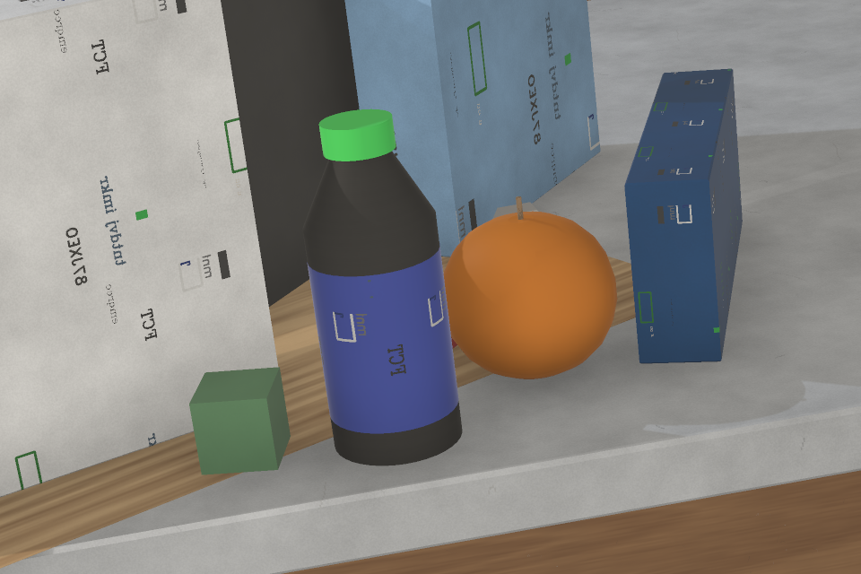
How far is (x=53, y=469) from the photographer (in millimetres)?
808

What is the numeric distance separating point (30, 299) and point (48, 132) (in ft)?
0.232

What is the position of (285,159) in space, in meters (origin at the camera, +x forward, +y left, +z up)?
(0.985, 0.076, 0.067)

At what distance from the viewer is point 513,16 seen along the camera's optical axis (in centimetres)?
105.3

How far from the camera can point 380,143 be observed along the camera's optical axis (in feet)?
2.465

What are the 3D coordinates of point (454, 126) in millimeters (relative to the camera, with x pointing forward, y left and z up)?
(1000, -13, 86)

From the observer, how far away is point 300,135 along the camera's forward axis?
0.997 meters

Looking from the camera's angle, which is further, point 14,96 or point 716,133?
point 716,133

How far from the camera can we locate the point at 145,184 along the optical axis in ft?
2.618

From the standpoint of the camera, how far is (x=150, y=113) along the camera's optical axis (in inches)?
31.15

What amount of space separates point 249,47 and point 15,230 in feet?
0.712

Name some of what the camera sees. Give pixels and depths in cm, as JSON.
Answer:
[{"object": "cube", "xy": [240, 421], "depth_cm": 78.5}, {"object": "bottle", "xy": [379, 300], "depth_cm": 75.7}]

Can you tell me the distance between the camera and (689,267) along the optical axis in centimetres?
83.1

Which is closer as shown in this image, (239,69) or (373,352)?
(373,352)

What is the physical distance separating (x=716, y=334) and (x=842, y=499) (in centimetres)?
101.2

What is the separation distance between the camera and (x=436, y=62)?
98.0cm

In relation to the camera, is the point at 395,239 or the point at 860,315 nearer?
the point at 395,239

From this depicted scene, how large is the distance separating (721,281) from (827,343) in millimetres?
56
